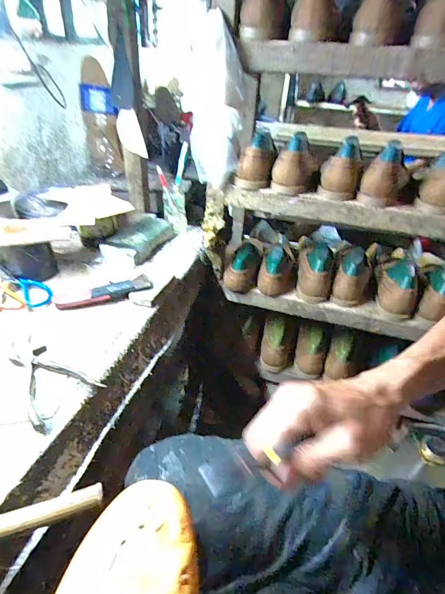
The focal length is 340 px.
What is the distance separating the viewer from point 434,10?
51.3 cm

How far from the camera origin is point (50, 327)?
1.857 ft

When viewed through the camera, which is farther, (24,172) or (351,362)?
(24,172)

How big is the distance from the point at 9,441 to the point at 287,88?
1864 millimetres

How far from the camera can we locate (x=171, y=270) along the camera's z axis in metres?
0.733

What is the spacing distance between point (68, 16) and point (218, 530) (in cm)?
153.6

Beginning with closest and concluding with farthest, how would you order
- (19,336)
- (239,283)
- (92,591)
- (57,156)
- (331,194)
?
(92,591)
(19,336)
(331,194)
(239,283)
(57,156)

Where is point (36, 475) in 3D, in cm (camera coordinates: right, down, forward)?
(-23.0, 22.1, 40.5)

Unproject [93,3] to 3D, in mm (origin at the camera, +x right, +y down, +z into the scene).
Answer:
(-450, -1019, 1172)

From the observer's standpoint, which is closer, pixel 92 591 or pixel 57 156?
pixel 92 591

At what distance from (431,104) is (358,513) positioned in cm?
147.3

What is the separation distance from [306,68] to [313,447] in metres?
0.638

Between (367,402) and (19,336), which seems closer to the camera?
(367,402)

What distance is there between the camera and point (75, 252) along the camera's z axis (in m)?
0.801

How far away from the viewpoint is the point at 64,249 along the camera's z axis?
803 mm

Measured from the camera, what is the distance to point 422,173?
0.731m

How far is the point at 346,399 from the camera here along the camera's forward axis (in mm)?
289

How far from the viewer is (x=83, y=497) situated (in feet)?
1.135

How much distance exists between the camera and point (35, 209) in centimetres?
86.2

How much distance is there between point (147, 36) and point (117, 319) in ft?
5.286

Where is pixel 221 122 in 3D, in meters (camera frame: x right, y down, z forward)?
(-0.003, -0.338, 0.659)

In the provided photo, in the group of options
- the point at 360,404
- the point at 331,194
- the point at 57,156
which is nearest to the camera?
the point at 360,404

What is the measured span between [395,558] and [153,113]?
56.35 inches
